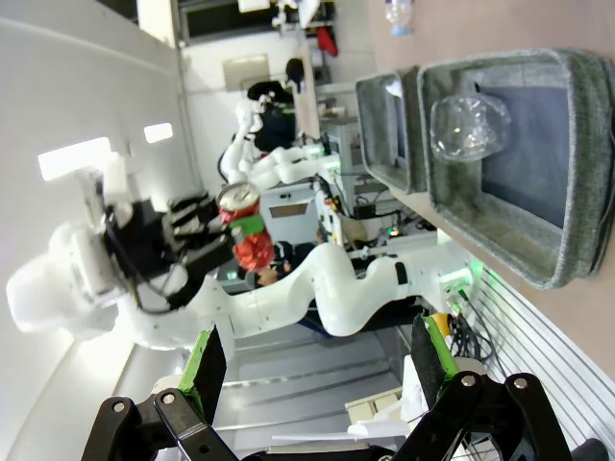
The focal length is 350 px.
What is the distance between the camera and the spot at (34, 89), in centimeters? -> 165.4
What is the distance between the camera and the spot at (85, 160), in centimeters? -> 229.9
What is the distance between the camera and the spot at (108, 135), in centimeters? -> 272.5
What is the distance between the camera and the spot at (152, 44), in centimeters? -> 395.4
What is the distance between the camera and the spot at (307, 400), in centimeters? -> 367.4
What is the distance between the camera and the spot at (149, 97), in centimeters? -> 382.8
